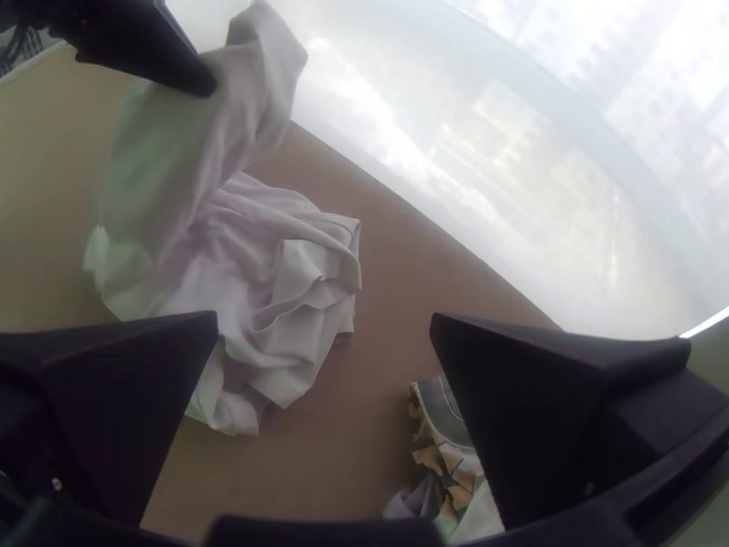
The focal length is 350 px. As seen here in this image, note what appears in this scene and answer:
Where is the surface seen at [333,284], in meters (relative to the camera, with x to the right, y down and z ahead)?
(-0.032, 0.011, 0.364)

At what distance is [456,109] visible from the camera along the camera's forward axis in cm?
56.4

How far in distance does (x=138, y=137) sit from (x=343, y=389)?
30.7 centimetres

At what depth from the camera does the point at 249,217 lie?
343 mm

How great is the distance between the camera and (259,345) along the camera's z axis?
12.32 inches

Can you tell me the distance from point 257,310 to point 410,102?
19.59 inches

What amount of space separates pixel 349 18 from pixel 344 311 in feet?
1.761

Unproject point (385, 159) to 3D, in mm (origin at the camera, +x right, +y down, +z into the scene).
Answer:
(47, -238, 707)

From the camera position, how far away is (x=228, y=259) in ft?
1.038

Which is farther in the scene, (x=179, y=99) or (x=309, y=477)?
(x=309, y=477)

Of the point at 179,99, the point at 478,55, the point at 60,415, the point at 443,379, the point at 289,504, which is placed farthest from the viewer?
the point at 478,55

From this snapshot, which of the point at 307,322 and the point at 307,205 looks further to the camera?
the point at 307,205

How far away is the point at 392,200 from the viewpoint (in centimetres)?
48.9

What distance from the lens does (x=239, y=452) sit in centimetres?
30.1

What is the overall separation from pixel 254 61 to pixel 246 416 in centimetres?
30.8

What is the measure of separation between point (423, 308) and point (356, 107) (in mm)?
465

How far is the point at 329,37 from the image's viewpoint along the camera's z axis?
0.581 metres

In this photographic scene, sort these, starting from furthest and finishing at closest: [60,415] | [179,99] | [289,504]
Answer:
[289,504] > [179,99] > [60,415]

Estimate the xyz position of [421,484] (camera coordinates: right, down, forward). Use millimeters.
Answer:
(67, 229, 323)

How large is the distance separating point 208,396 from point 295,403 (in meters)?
0.093

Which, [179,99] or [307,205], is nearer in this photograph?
[179,99]

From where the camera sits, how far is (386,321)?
1.346ft

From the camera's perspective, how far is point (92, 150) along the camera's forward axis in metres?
0.367
